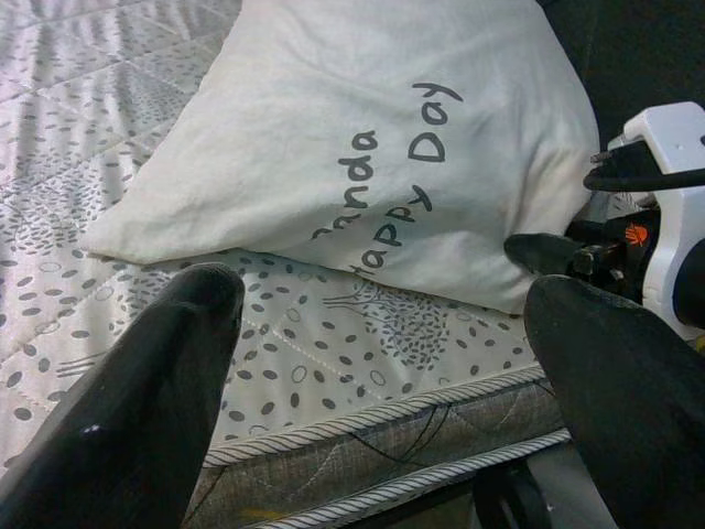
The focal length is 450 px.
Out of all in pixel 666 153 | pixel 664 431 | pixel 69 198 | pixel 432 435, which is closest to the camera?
pixel 664 431

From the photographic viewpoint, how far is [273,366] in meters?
0.273

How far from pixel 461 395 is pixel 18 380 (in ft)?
0.836

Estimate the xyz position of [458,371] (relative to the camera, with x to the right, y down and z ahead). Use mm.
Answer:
(70, 74, 308)

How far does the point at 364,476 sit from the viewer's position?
27.7 cm

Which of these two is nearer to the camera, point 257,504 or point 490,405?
point 257,504

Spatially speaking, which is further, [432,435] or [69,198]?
[69,198]

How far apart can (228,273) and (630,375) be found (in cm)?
7.7

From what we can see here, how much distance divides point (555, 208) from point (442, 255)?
0.261 ft

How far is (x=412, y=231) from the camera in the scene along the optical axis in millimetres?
305

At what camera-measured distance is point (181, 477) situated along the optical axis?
71 millimetres

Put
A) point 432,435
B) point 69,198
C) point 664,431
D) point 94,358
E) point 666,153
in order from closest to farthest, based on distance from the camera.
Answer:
1. point 664,431
2. point 666,153
3. point 94,358
4. point 432,435
5. point 69,198

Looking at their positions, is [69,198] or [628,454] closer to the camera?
[628,454]

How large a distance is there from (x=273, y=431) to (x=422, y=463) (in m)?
0.113

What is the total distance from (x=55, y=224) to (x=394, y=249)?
0.233 m

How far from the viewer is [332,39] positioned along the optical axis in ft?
0.981

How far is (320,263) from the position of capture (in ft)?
1.105

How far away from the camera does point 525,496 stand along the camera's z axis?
346mm

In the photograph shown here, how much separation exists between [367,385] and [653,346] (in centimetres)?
22.6

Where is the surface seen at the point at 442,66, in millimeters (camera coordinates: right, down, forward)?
(55, -128, 290)

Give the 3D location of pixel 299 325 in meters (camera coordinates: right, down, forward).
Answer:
(-0.039, 0.041, 0.297)

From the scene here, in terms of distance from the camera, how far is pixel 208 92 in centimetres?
31.1

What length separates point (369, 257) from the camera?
32.5cm
